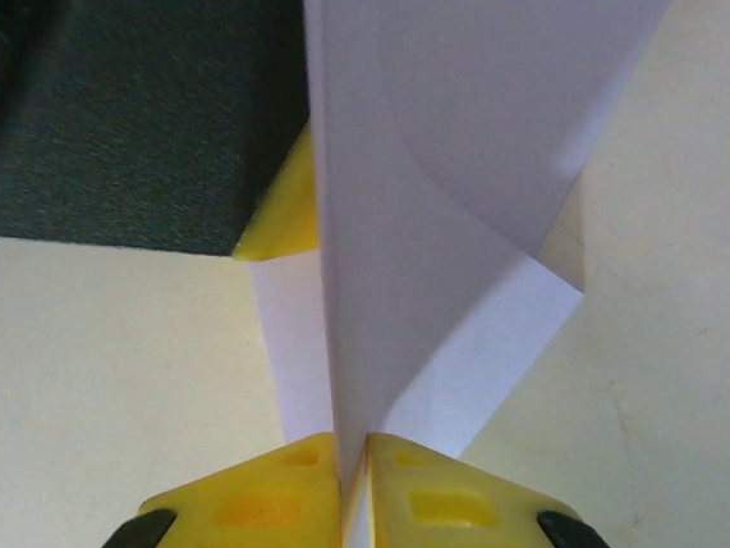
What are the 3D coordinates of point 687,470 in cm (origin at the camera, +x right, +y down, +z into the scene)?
(5.9, 3.6, 9.3)

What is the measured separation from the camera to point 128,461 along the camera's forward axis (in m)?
0.148

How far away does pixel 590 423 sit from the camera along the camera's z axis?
0.100 m

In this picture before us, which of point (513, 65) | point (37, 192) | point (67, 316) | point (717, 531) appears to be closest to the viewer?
point (37, 192)

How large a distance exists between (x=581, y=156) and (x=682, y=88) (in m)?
0.022

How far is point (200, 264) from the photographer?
0.475 ft

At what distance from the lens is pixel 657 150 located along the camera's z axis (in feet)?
0.328

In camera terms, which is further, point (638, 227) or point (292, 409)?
point (292, 409)

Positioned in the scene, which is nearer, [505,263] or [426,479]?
[426,479]

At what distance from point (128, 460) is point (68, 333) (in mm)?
49

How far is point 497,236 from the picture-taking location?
11.1cm

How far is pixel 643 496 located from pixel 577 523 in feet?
0.142

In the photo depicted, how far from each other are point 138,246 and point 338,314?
0.160 feet

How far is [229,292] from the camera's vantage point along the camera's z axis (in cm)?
13.9

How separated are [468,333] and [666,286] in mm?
39

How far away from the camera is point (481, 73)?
0.367 ft

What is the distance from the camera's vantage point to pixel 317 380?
4.99 inches

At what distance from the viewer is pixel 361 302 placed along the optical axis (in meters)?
0.108

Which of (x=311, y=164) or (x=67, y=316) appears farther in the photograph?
(x=67, y=316)

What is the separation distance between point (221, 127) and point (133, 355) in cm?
11.0

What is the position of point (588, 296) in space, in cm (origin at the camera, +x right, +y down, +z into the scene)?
(4.5, 0.5, 10.3)

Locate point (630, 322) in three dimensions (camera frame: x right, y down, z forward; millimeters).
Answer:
(52, 9, 99)

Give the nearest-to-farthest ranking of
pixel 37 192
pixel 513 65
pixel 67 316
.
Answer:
pixel 37 192
pixel 513 65
pixel 67 316
